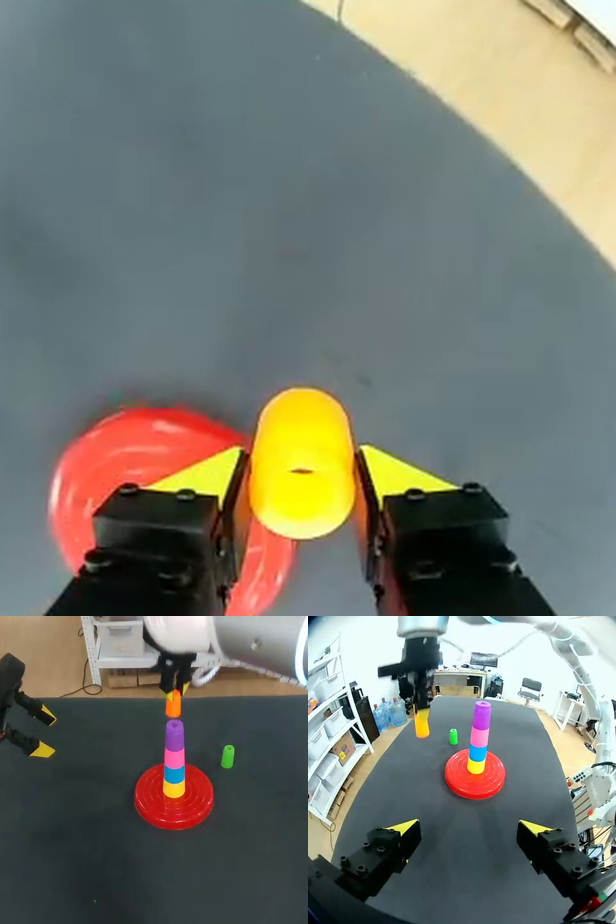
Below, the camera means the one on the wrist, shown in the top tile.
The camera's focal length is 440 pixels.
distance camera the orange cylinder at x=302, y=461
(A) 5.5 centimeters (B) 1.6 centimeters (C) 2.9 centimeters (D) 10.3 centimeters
(D)
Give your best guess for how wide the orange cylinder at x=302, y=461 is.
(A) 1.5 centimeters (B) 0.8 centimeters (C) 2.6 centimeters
(C)
